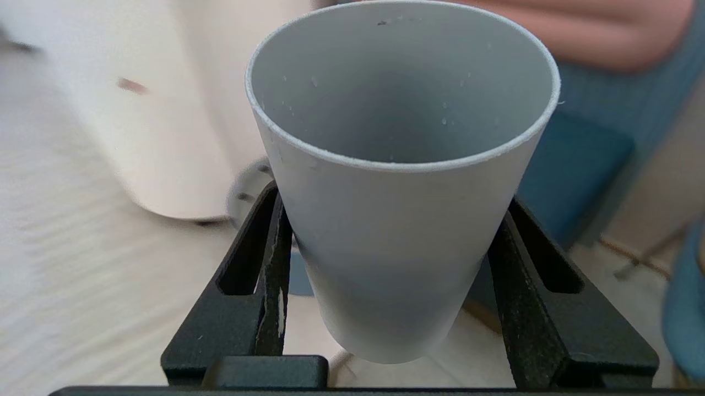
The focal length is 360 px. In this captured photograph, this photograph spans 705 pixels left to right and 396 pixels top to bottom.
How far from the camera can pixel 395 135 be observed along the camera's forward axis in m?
0.14

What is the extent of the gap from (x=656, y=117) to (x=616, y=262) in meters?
0.53

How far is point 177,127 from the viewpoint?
0.851ft

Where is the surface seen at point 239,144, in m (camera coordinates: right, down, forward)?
(-0.088, -0.046, 0.281)

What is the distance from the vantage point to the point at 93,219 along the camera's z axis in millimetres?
376

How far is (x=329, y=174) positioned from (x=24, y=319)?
1.155ft

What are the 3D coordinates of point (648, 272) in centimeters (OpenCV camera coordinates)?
(97.8, 22.9, 116.9)

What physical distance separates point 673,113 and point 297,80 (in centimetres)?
114.4

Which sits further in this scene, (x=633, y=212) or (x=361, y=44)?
(x=633, y=212)

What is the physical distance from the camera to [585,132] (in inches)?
36.81

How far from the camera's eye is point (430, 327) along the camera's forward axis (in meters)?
0.12

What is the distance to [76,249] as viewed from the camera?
1.128 feet

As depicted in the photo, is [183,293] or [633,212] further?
[633,212]

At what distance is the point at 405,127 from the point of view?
0.14 metres

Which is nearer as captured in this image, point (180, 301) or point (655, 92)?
point (180, 301)

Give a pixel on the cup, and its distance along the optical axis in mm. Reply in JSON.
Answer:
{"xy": [402, 181], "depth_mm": 68}

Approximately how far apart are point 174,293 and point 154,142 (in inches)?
4.83

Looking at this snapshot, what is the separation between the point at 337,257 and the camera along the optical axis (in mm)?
96
